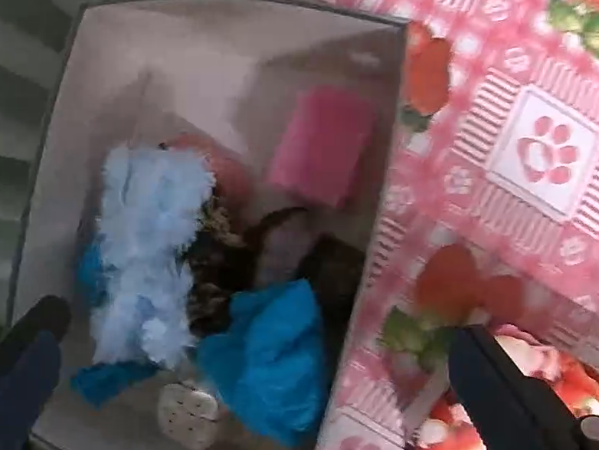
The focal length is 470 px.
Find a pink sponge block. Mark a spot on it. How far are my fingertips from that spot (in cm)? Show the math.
Where the fingertips would meet: pixel (256, 320), depth: about 12.9 cm
Pink sponge block: pixel (318, 153), depth: about 29.9 cm
Forward = object depth - fingertip depth = 29.9 - 12.9 = 17.0 cm
Right of the fingertips: about 4.1 cm
Down from the fingertips: about -6.0 cm
Straight-line distance = sqrt(forward^2 + right^2 + down^2) = sqrt(17.0^2 + 4.1^2 + (-6.0)^2) = 18.5 cm
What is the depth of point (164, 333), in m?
0.25
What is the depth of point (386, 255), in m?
0.30
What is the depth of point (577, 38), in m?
0.27
